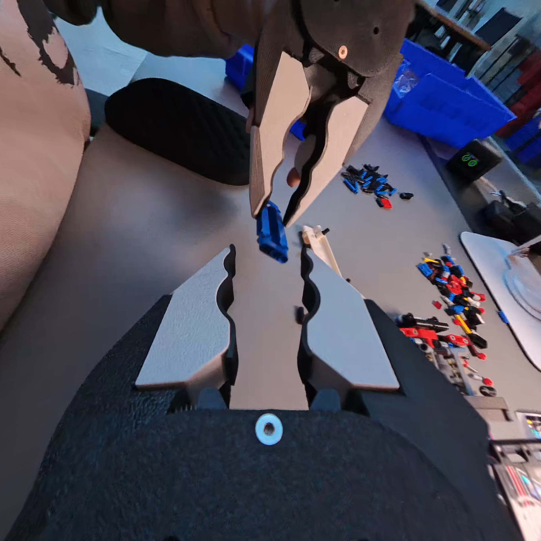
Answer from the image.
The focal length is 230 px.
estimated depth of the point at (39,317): 15 centimeters.
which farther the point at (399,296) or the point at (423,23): The point at (423,23).
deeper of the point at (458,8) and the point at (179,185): The point at (458,8).
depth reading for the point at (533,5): 330 centimeters.
